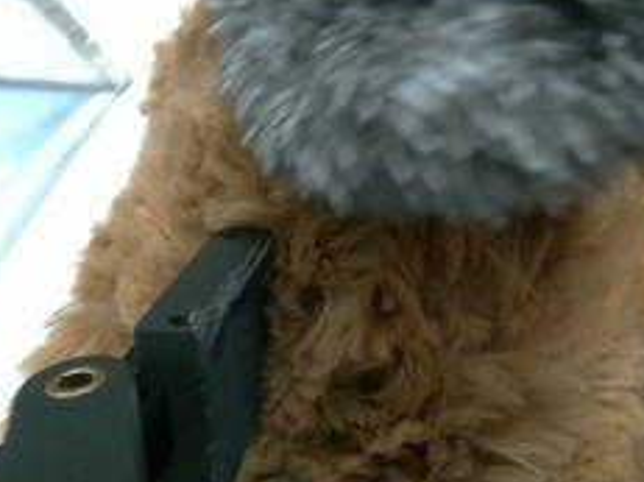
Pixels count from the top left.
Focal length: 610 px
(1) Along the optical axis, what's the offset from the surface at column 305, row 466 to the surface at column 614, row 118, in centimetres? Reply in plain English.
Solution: I'd say -2.4 cm.
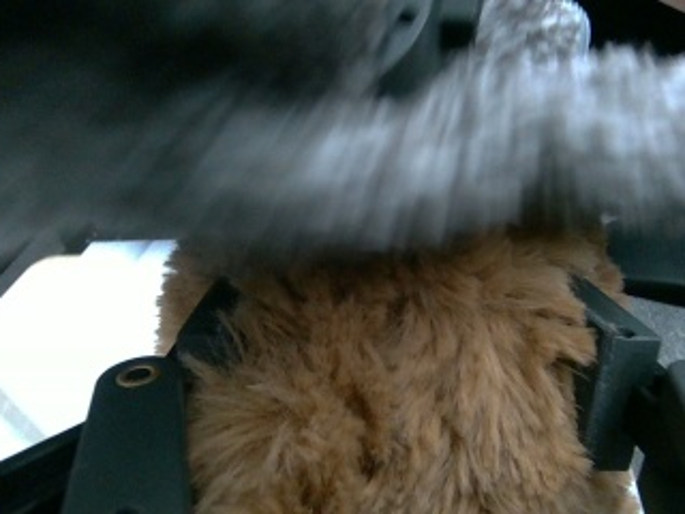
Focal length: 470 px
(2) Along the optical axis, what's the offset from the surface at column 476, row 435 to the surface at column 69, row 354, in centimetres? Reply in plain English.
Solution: I'd say 34.1 cm.
